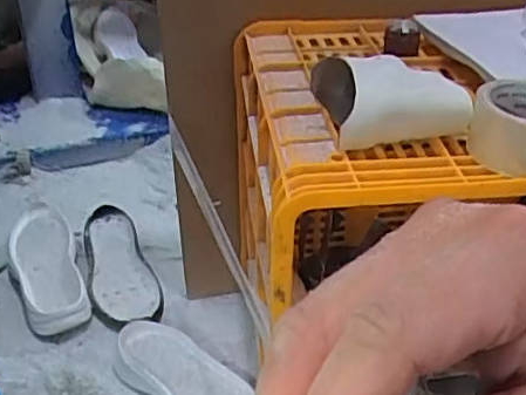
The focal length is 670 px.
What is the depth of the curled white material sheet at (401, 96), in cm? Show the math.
Edges: (319, 103), (471, 97)
Actual size ≈ 14.6 cm
Apparent size = sqrt((471 - 319)^2 + (103 - 97)^2) = 152 px
Distance from the camera = focal length * actual size / apparent size = 670 * 14.6 / 152 = 64.4 cm
